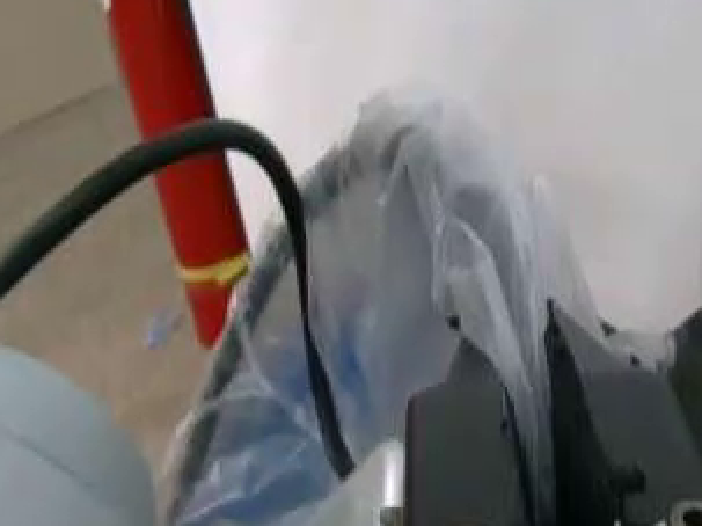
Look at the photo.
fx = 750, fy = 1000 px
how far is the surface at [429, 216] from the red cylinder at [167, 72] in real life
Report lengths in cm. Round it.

78 cm

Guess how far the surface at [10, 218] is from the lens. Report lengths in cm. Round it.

160 cm

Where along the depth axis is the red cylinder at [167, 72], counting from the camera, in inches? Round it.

35 in

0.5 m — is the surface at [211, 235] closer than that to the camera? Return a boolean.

False

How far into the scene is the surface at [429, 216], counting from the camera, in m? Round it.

0.15 m

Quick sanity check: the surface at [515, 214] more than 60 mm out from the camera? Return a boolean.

True

